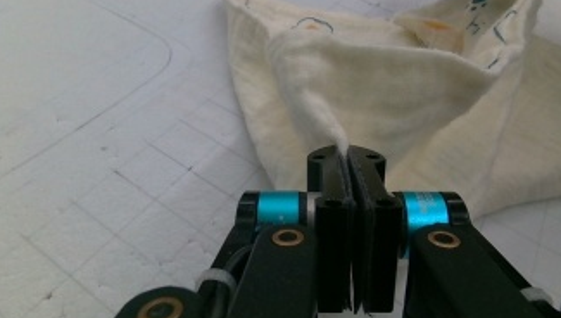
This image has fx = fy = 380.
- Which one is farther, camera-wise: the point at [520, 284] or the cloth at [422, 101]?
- The cloth at [422, 101].
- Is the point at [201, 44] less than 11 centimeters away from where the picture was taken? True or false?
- False.
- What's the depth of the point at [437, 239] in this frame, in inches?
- 2.8 inches.
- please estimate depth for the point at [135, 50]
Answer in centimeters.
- 22.1 centimeters.
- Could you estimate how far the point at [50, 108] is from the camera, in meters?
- 0.188 meters.
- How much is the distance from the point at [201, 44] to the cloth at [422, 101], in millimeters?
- 141 millimeters.
